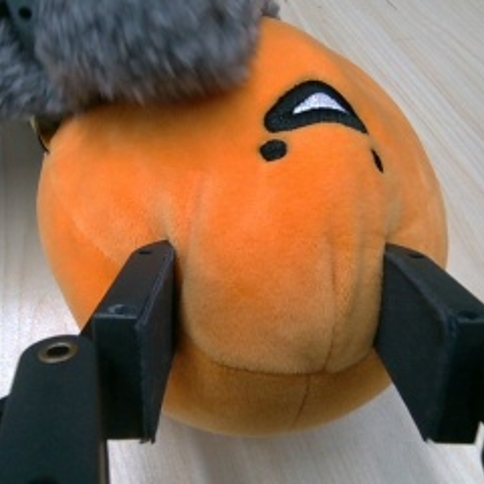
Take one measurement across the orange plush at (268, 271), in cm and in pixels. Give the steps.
Actual size ~ 7.4 cm
Edge pixels: (183, 103), (341, 414)
Size in the image = sqrt((341 - 183)**2 + (414 - 103)**2) = 349 px
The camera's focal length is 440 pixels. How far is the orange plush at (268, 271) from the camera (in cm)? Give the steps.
Distance = focal length * actual size / size in the image = 440 * 7.4 / 349 = 9.3 cm
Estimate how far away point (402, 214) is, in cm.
9.7
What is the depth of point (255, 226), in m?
0.082
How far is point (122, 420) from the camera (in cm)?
7.1
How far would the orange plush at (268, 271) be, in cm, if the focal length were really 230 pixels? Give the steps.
Distance = focal length * actual size / size in the image = 230 * 7.4 / 349 = 4.9 cm
